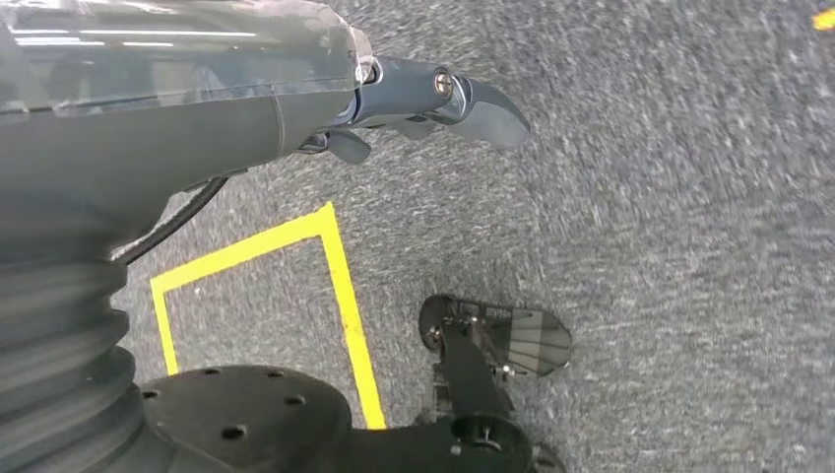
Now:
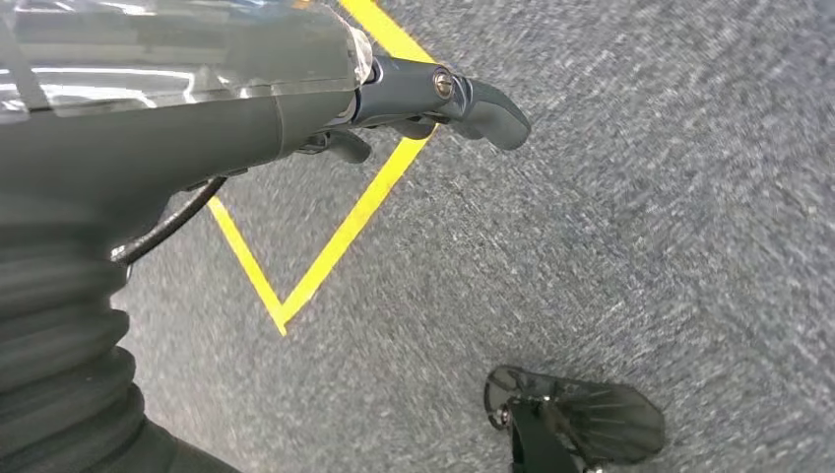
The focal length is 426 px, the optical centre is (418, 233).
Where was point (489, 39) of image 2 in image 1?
out of view
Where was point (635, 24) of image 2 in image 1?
out of view
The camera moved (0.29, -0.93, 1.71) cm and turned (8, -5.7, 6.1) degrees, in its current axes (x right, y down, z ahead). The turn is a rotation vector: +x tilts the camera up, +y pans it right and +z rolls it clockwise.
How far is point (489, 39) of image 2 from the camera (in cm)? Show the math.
Match in image 1: out of view, so can't triangulate
Depth ≈ 41.6 cm
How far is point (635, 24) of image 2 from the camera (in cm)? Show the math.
Match in image 1: out of view, so can't triangulate
Depth ≈ 34.5 cm
